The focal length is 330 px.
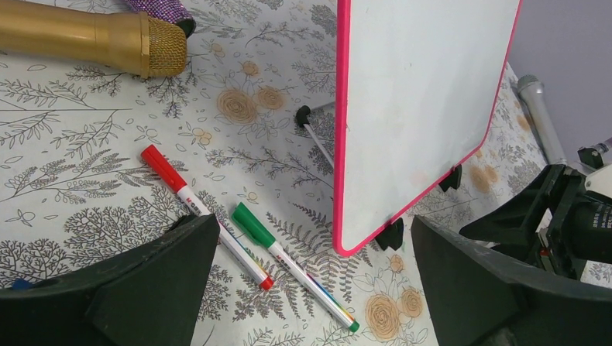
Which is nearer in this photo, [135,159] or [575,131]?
[135,159]

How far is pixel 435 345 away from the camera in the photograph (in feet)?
1.016

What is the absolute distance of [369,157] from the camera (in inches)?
9.95

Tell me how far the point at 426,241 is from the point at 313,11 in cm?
41.9

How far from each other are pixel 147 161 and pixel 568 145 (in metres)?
0.841

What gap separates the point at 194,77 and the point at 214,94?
23mm

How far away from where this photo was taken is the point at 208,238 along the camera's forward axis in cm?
13.8

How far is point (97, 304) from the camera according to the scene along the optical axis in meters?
0.071

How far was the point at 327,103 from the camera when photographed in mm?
390

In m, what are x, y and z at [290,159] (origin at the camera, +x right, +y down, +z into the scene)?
(-0.015, -0.013, 0.325)

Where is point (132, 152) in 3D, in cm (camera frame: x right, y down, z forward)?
(-13.0, -1.6, 25.5)

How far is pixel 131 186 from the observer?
0.243 metres

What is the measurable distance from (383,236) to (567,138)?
656mm

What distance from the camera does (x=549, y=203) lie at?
0.321m

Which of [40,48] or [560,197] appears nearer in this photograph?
[40,48]

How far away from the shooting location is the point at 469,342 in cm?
9.0

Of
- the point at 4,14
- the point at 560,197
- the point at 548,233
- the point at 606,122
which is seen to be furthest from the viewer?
the point at 606,122

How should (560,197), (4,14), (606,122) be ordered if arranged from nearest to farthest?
(4,14)
(560,197)
(606,122)

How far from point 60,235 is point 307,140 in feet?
0.720

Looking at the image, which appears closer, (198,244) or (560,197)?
(198,244)

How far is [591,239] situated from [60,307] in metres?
0.376

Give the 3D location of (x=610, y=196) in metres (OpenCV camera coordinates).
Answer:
(0.331, 0.026, 0.347)

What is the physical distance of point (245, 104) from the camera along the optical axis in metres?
0.330
